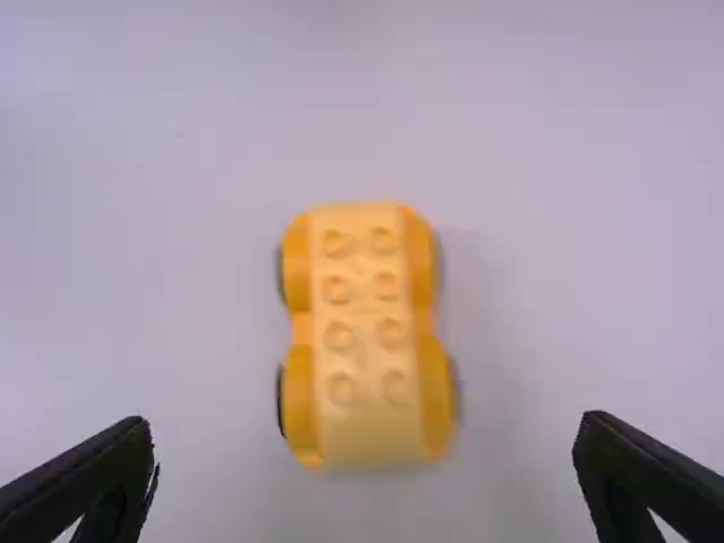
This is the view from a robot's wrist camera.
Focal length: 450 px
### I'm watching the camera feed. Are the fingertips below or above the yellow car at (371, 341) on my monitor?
Below

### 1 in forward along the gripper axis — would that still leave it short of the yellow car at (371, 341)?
Yes

